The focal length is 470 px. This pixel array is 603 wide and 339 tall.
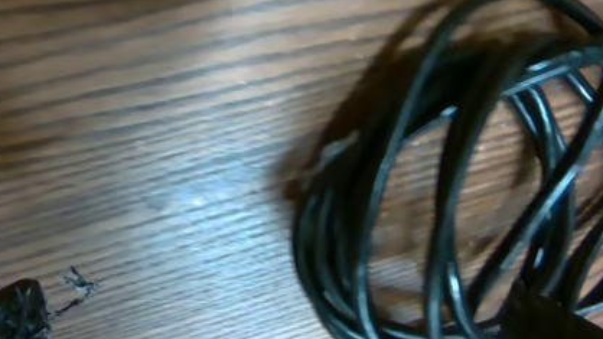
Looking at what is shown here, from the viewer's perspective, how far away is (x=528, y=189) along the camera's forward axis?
0.165m

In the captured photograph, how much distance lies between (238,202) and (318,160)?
26mm

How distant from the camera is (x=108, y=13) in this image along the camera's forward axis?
0.328 ft

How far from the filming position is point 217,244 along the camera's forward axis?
0.455 ft

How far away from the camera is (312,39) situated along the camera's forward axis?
117 mm

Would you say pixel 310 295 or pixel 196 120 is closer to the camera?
pixel 196 120

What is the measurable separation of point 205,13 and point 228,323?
0.327 ft

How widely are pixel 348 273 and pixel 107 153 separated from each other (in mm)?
70

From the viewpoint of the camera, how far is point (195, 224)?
133 millimetres

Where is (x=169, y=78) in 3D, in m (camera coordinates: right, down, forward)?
(-0.032, -0.022, 0.111)

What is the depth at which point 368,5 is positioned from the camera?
0.116m

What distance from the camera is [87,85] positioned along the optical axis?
4.18 inches

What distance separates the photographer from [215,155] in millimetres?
124

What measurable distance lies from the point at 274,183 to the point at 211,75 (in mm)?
37

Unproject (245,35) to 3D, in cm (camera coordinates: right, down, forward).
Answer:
(-1.4, -3.2, 11.1)

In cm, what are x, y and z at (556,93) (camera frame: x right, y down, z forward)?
(7.9, -2.4, 14.8)

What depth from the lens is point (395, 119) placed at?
12.0 centimetres

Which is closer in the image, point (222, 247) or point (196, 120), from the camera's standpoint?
point (196, 120)

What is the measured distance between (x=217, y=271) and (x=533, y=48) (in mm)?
109

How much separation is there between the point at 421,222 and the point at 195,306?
7.8 cm
